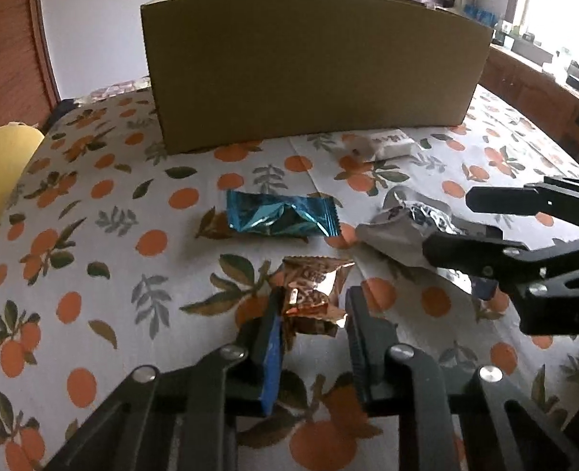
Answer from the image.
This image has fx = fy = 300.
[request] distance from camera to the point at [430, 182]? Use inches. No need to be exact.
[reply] 8 inches
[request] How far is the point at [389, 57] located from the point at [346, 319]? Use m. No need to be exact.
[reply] 0.21 meters
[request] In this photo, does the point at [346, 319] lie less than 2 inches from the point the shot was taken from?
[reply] No
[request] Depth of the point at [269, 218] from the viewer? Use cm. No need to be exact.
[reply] 16 centimeters
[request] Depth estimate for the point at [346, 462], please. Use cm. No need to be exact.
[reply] 9 centimeters
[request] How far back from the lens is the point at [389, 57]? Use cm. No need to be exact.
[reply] 20 centimeters
